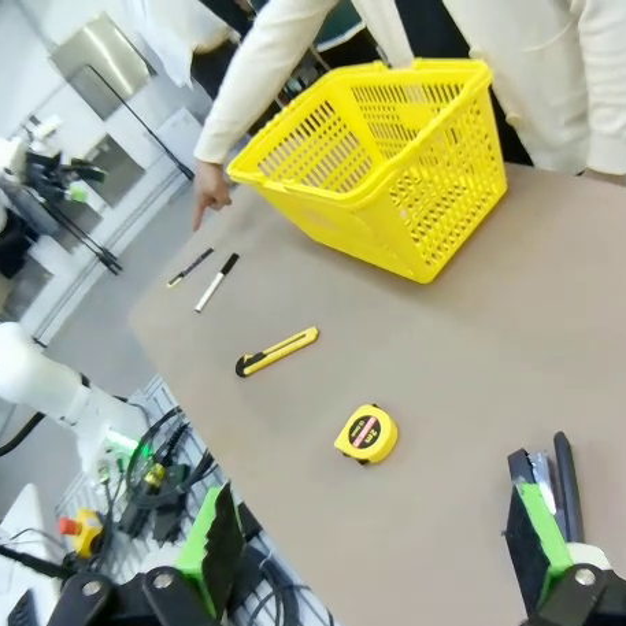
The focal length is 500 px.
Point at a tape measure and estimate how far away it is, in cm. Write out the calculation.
Location: (369, 437)
Endpoints: (355, 457), (385, 412)
Size in the image = √((385 − 355)² + (457 − 412)²) = 54 px
Real size ≈ 5.7 cm
Distance from the camera = focal length × real size ÷ size in the image = 500 × 5.7 ÷ 54 = 52.8 cm
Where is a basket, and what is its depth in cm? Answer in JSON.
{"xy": [371, 185], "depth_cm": 46.7}
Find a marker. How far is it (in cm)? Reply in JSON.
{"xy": [234, 256], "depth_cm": 93.0}
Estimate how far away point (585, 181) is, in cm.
58.7
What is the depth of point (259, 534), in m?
0.71
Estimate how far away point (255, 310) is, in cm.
79.6
